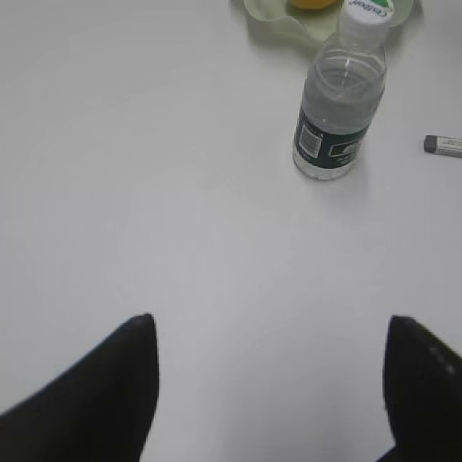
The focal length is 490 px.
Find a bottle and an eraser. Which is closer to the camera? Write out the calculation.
Bottle: pixel (343, 88), depth ≈ 33.9 cm
Eraser: pixel (453, 147), depth ≈ 45.1 cm
Compare the depths: 33.9 < 45.1
Closer to the camera: bottle
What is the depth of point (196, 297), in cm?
39.3
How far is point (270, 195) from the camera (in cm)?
43.5
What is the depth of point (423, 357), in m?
0.10
